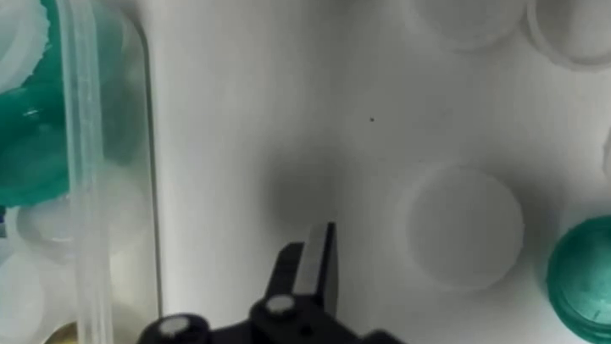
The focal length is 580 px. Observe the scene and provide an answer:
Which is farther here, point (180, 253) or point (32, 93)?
point (180, 253)

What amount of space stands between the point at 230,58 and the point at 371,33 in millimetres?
50

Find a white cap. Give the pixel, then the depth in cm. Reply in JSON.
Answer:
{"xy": [463, 227], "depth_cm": 17.9}

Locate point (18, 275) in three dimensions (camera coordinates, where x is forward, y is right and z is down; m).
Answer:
(0.214, -0.097, 0.036)

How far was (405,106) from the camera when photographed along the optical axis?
0.190m

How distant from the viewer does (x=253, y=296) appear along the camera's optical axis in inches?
8.09

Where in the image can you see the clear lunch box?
(87, 210)

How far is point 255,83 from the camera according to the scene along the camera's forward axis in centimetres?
20.4

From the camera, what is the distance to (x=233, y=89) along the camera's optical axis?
20.7 cm

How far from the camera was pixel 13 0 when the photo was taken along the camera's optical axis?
201mm

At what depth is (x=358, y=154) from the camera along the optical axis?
19.5 cm

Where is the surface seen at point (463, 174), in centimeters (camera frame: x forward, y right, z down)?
(18.1, 5.1, 0.1)

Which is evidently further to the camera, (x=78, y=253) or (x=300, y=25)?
(x=300, y=25)

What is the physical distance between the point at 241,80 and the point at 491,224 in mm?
98

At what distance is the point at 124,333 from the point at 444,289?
11.0 cm

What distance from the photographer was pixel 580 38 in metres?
0.173

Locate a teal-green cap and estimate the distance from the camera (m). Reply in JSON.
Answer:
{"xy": [599, 281], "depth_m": 0.167}

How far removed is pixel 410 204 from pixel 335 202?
2.6 cm

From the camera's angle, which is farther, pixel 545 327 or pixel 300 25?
pixel 300 25

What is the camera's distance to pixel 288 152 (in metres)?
0.202
